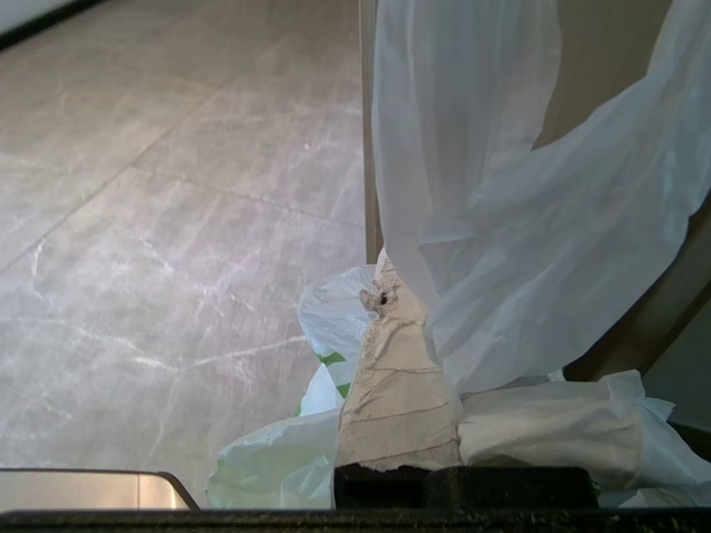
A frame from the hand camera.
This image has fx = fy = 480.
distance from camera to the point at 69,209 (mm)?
1152 mm
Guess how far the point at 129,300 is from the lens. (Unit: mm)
970 mm
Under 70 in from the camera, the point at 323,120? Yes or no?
yes
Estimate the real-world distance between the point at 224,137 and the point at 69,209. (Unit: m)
0.415 m
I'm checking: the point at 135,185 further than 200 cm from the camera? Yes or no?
no
